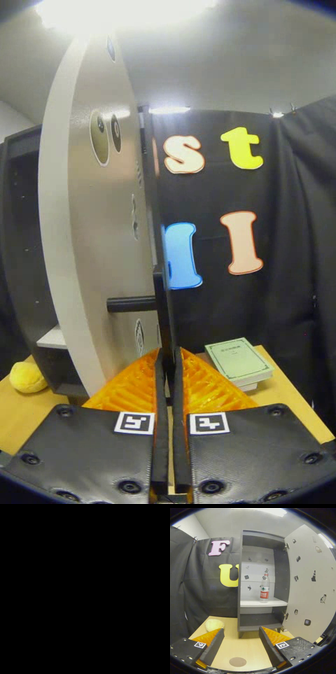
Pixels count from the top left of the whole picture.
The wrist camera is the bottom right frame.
Q1. From this vantage point, how far off is the white shelf near 262,602? Use a full sentence.
A1. In camera coordinates, the white shelf near 262,602 has a depth of 52.2 centimetres.

Q2. I want to know how far the surface at 256,546 is from the camera. Use a full sentence.
A2. The camera sees the surface at 256,546 at a depth of 68.6 centimetres.

Q3. I'd like to know the distance between the surface at 244,605 and the desk near 242,646. Use a full sentence.
A3. The Euclidean distance from the surface at 244,605 to the desk near 242,646 measures 36.2 centimetres.

Q4. How distant is the surface at 300,584 from the bottle near 264,588? Use a full sentence.
A4. distance from the bottle near 264,588 to the surface at 300,584 is roughly 25.0 centimetres

Q5. If I'm looking through this camera, how far away is the surface at 190,624? Use a full sentence.
A5. The camera sees the surface at 190,624 at a depth of 66.9 centimetres.

Q6. Which is farther out, the surface at 279,581 or the desk near 242,646? Use a full sentence.
A6. Of the surface at 279,581 and the desk near 242,646, the more distant from the viewpoint is the surface at 279,581.

